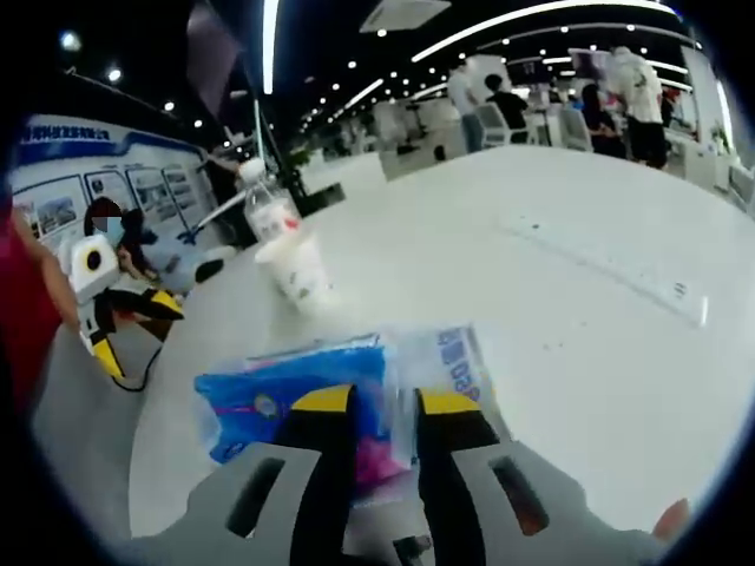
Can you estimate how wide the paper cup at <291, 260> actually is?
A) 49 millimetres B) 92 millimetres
A

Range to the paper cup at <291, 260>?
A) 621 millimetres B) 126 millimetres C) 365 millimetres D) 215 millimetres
D

